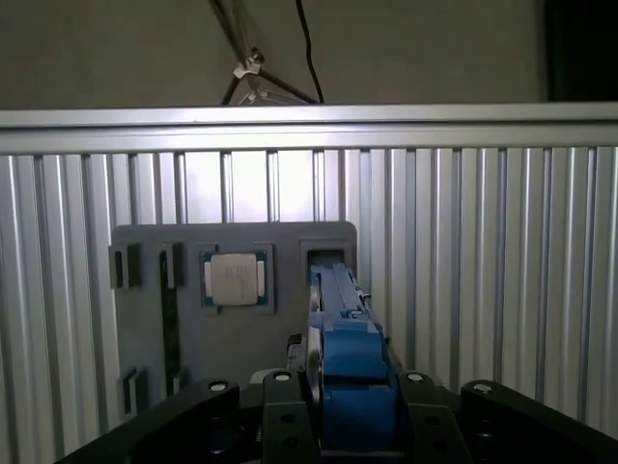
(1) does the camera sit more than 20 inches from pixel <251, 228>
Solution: No.
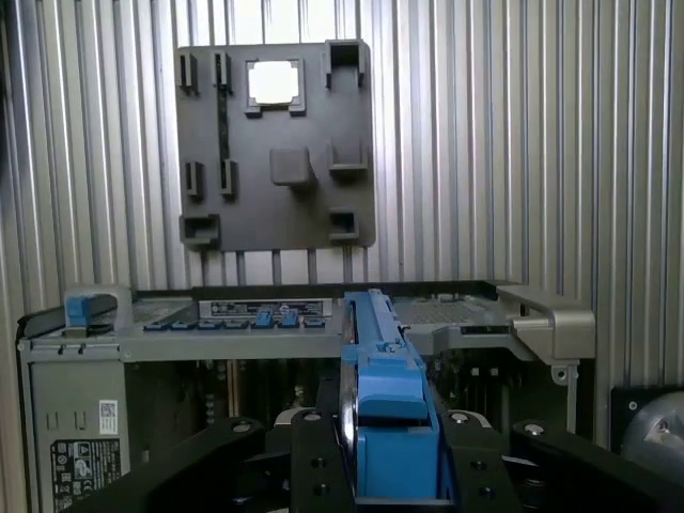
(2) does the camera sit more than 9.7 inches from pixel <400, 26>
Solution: Yes.
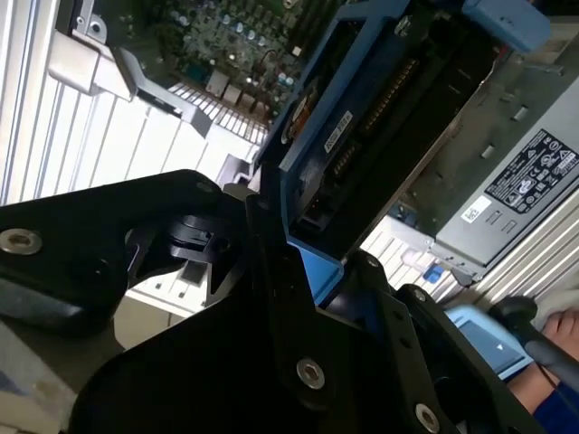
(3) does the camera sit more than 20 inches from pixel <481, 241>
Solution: No.
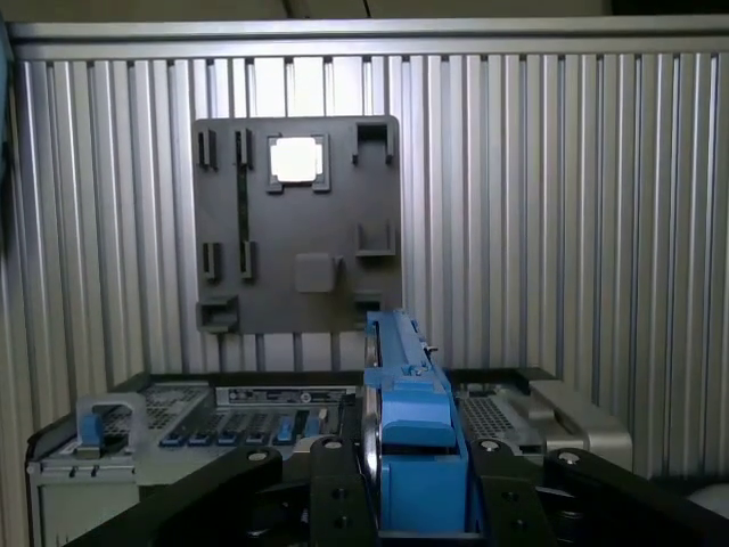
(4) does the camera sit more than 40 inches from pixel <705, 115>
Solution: No.
